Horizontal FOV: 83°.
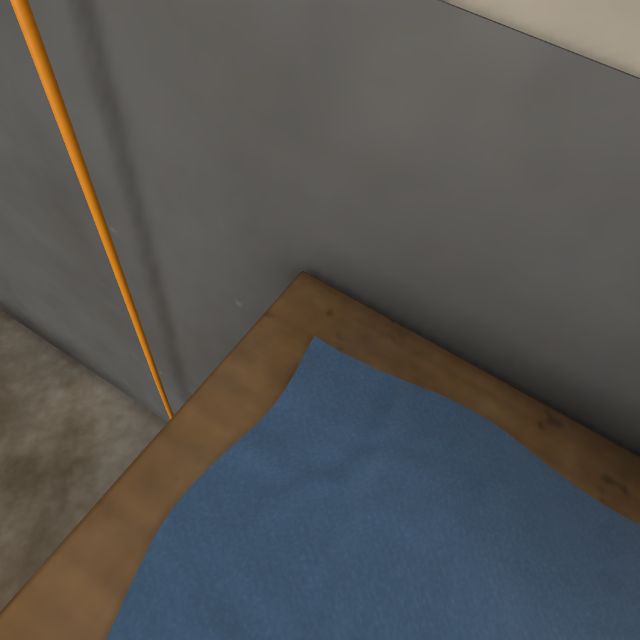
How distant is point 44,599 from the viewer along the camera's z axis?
170 mm

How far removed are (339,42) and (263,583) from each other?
290mm

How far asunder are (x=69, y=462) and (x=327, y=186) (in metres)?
1.113

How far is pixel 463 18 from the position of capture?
6.43 inches

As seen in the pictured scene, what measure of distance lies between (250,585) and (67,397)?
1153mm

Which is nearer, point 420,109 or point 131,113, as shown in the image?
point 420,109

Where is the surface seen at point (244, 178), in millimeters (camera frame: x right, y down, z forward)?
(-61, -115, 291)

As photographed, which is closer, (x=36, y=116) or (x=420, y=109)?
(x=420, y=109)

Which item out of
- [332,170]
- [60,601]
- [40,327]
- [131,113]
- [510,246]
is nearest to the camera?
[60,601]

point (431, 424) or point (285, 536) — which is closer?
point (285, 536)

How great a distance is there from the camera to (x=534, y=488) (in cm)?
24.7

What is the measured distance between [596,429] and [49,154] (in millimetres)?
609

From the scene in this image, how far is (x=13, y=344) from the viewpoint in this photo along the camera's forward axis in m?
1.142

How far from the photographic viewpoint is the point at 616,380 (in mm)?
249

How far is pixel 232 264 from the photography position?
1.243ft

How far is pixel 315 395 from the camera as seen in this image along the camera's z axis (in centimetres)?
25.6

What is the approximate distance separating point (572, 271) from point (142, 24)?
32.2 cm

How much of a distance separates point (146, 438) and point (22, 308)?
1.664ft

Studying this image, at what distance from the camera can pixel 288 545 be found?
20.0cm

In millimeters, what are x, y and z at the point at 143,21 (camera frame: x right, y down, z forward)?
(-119, -201, 242)

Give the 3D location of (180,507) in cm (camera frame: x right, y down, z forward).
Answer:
(-7.8, 10.5, 20.1)

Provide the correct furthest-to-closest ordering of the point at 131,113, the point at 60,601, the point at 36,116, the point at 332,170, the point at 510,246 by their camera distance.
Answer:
the point at 36,116 > the point at 131,113 > the point at 332,170 > the point at 510,246 > the point at 60,601

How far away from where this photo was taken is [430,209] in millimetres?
232
